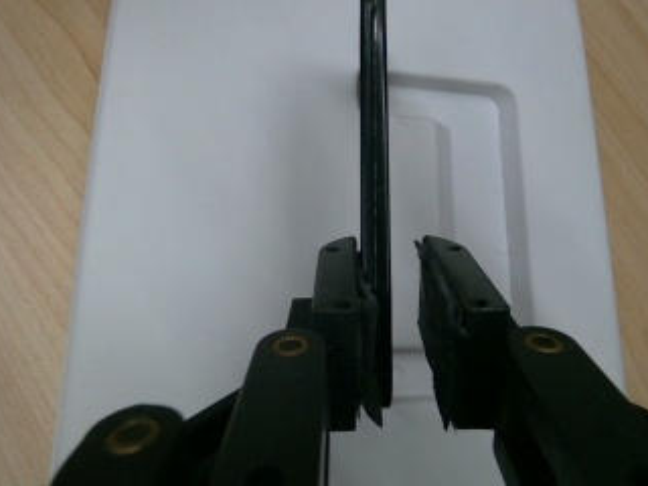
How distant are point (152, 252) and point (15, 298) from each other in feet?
0.181

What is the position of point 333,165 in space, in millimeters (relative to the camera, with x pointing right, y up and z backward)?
(3, 26, -149)

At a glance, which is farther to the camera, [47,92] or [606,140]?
[606,140]

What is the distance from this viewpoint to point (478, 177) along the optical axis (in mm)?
156

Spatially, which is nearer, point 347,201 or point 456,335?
point 456,335

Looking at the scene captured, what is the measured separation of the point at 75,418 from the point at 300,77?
12.1cm

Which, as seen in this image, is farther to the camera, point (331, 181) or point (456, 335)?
point (331, 181)

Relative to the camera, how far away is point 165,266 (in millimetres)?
136

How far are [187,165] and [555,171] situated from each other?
0.418 feet

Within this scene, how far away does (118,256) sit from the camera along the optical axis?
135mm

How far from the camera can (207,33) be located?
152mm

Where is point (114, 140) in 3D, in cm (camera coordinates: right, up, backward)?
(-6.5, 3.2, -14.1)

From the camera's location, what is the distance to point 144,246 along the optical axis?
13.6 centimetres

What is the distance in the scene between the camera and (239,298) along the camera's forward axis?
0.133m

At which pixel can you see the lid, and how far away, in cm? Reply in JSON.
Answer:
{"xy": [227, 201], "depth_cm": 14.2}

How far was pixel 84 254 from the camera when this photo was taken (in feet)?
0.439

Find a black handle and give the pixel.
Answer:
(375, 181)

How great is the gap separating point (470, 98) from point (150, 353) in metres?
0.139

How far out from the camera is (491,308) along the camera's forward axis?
0.073 m
